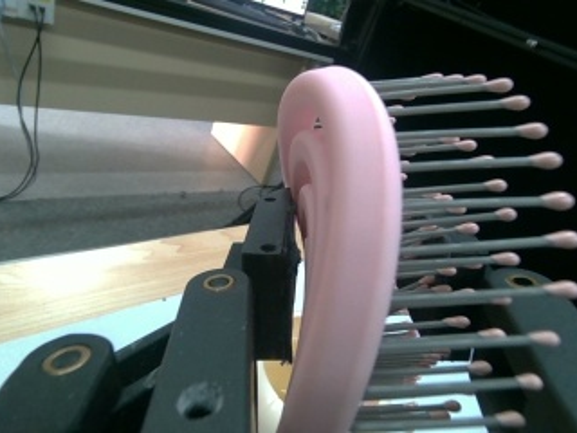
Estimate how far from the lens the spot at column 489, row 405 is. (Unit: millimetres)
66 millimetres
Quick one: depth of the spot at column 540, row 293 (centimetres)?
6.9 centimetres
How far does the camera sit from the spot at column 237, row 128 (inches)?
81.7 inches
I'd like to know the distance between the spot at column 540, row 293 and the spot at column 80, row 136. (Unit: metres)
2.084 metres
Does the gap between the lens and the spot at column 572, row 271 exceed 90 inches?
no
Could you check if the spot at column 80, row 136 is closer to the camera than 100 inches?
yes
